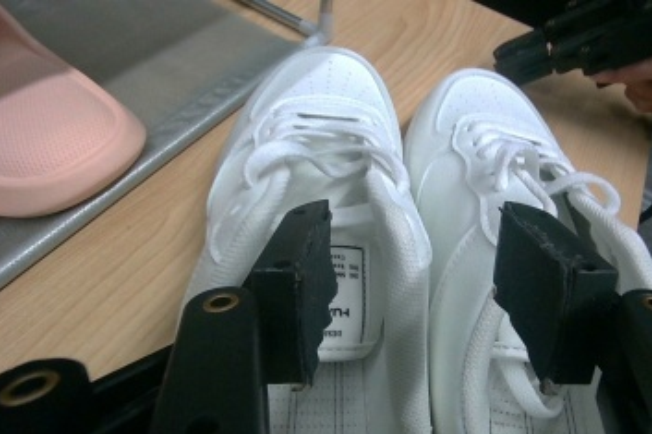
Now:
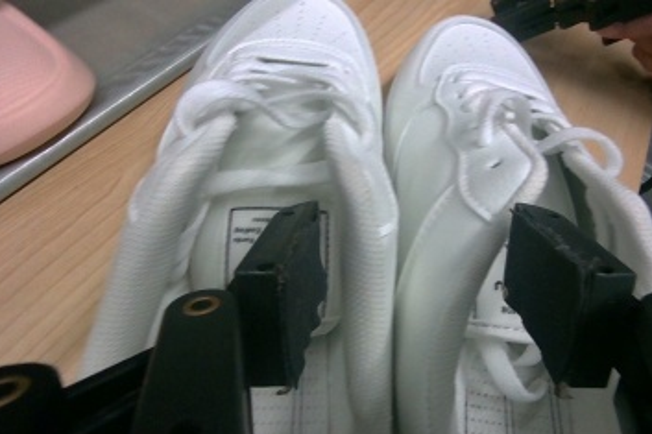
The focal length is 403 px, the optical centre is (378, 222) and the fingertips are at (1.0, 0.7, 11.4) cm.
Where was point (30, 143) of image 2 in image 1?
[93, 188]
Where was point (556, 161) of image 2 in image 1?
[563, 202]
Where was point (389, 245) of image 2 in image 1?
[425, 278]
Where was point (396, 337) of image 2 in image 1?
[430, 357]
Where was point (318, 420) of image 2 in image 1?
out of view
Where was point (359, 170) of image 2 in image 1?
[402, 216]
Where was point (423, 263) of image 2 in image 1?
[453, 292]
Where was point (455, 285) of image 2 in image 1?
[482, 311]
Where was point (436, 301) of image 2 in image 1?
[463, 324]
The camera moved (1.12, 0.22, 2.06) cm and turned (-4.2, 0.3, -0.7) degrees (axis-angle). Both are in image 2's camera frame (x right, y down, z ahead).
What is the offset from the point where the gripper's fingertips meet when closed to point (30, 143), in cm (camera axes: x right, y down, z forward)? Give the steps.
Same point in image 1: (93, 188)
Lens distortion: small
Without the rotation = (93, 188) rotated by (4.2, -0.3, 0.7) degrees = (88, 154)
Shift in x = 88 - 30 = 58 px
Pixels from centre = 88 - 378 = -290 px
Depth = (focal length * move right - pixels from centre * move ahead) / shift = (403 * 1.12 - (-290) * 2.06) / 58 = (451.36 - (-597.4)) / 58 = 1048.76 / 58 = 18.1 cm
Right of the camera ≈ -15.9 cm
Down from the camera ≈ -3.6 cm
From the fingertips = (right, down, depth) - fingertips = (-15.9, -3.6, 18.1) - (1.0, 0.7, 11.4) = (-16.9, -4.3, 6.7) cm
Is that point where the fingertips would close? no
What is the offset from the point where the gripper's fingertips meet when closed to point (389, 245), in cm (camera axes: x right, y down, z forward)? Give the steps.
Same point in image 1: (425, 278)
Lens distortion: small
Without the rotation = (425, 278) rotated by (4.2, -0.3, 0.7) degrees = (422, 249)
Shift in x = 422 - 389 = 33 px
Pixels from centre = 422 - 378 = 44 px
Depth = (focal length * move right - pixels from centre * move ahead) / shift = (403 * 1.12 - 44 * 2.06) / 33 = (451.36 - 90.64) / 33 = 360.72 / 33 = 10.9 cm
Right of the camera = (x - centre x) * depth / focal length = (389 - 378) * 10.9 / 403 = 0.3 cm
Down from the camera = (y - centre y) * depth / focal length = (245 - 222) * 10.9 / 403 = 0.6 cm
From the fingertips = (right, down, depth) - fingertips = (0.3, 0.6, 10.9) - (1.0, 0.7, 11.4) = (-0.7, -0.1, -0.5) cm
Is that point where the fingertips would close? yes
